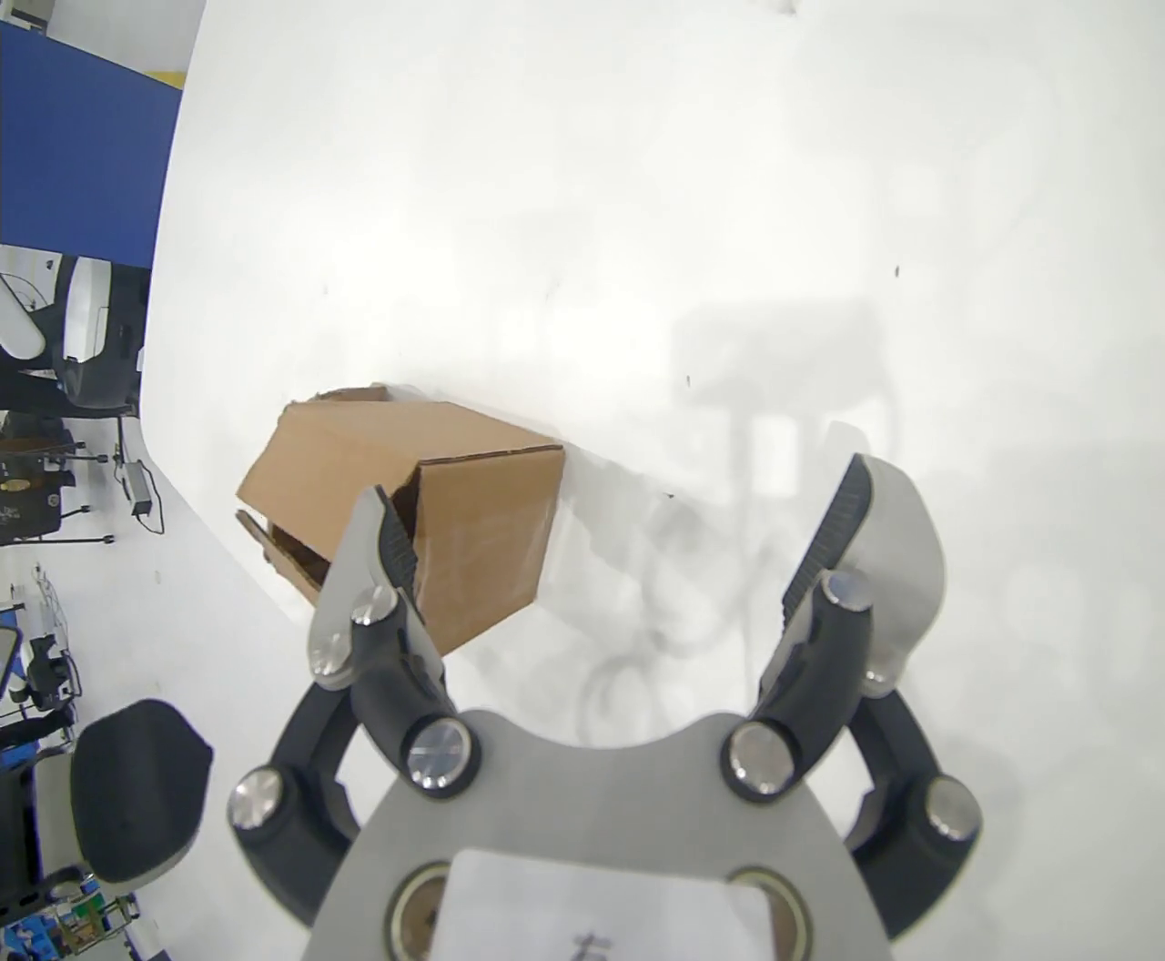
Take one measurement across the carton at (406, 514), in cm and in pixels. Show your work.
Actual size ≈ 12.8 cm
Opposite edges: (256, 461), (543, 563)
Size in pixels = √((543 − 256)² + (563 − 461)²) = 305 px
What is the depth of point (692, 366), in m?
0.173
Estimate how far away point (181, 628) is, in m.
2.053
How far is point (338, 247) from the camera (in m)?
0.260
